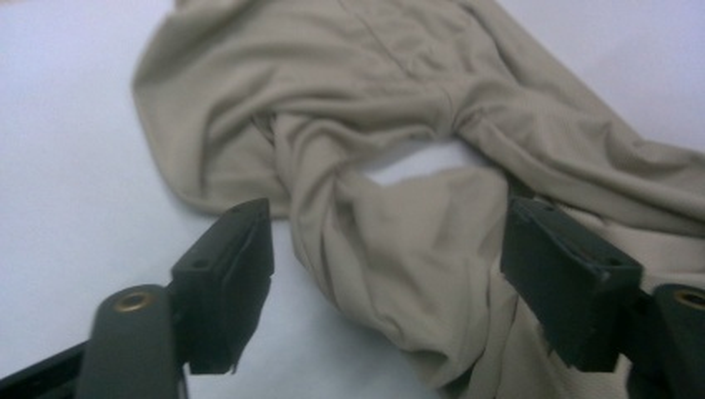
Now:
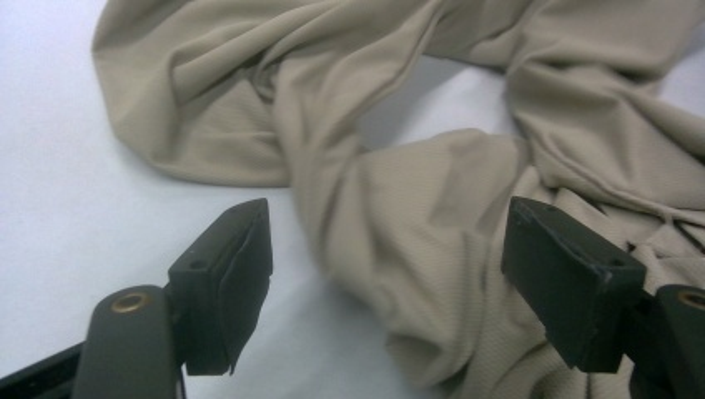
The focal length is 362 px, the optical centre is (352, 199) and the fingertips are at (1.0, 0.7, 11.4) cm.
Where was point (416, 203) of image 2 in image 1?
[418, 233]
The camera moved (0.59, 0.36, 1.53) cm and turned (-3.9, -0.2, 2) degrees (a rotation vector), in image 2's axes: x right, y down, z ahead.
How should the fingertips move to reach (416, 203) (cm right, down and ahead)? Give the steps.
In image 1: (418, 233)
Lens distortion: small
Without the rotation = (418, 233) rotated by (3.9, 0.2, -2) degrees = (420, 206)
Disparity in x = 420 - 416 = 4 px, too small to triangulate
Depth ≈ 10.7 cm
Right of the camera = (x - centre x) × depth / focal length = (416 - 352) × 10.7 / 362 = 1.9 cm
Down from the camera = (y - centre y) × depth / focal length = (203 - 199) × 10.7 / 362 = 0.1 cm
Offset = (right, down, depth) - fingertips = (1.9, 0.1, 10.7) - (1.0, 0.7, 11.4) = (0.9, -0.6, -0.7) cm
Between the fingers? yes
